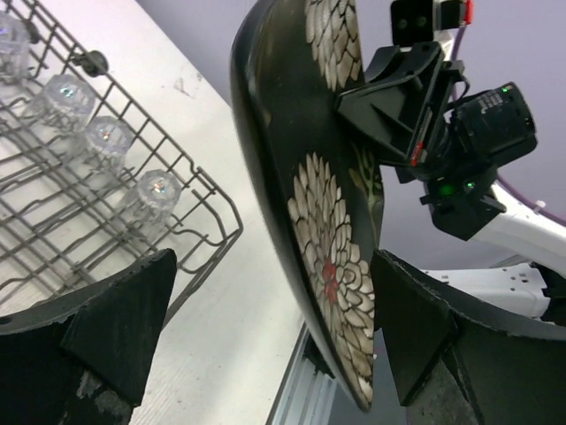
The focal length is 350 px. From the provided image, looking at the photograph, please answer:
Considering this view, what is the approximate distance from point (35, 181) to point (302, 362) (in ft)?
1.397

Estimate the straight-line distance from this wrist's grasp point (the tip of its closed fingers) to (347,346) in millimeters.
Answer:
62

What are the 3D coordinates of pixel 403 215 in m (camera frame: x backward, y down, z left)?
(-0.784, 0.001, -0.262)

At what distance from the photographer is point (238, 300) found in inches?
19.65

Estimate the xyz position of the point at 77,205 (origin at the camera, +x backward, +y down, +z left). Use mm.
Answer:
(-401, -11, 248)

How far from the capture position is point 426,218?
768mm

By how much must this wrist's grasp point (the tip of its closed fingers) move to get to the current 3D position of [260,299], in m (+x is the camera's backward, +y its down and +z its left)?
(-0.381, 0.105, 0.035)

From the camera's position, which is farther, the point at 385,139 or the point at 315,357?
the point at 315,357

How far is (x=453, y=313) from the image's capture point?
0.077m

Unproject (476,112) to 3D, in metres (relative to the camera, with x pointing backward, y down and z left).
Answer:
(-0.317, -0.095, -0.174)

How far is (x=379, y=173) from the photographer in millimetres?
283

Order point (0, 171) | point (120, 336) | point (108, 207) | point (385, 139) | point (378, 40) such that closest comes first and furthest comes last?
point (120, 336) < point (385, 139) < point (0, 171) < point (108, 207) < point (378, 40)

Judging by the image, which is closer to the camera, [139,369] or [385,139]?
[139,369]

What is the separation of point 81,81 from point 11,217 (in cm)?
18.9

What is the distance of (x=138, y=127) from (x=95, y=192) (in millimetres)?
157

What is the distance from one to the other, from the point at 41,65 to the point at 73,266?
0.277m

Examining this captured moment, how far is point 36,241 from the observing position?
35.4 cm

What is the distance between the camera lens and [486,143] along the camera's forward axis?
1.041 ft

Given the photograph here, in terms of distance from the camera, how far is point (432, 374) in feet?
0.270

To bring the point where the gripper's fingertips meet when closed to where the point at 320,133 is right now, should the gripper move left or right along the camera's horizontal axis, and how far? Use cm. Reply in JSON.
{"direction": "right", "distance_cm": 2.6}

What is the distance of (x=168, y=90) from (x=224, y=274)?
1.172 ft

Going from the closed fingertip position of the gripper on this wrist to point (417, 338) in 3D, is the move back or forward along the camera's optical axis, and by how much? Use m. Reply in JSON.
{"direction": "back", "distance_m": 0.056}

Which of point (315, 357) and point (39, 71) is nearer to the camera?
point (39, 71)

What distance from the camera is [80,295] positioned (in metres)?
0.095

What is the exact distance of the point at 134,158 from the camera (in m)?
0.495

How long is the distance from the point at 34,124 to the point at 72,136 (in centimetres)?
6.1

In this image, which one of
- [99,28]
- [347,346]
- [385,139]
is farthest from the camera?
[99,28]
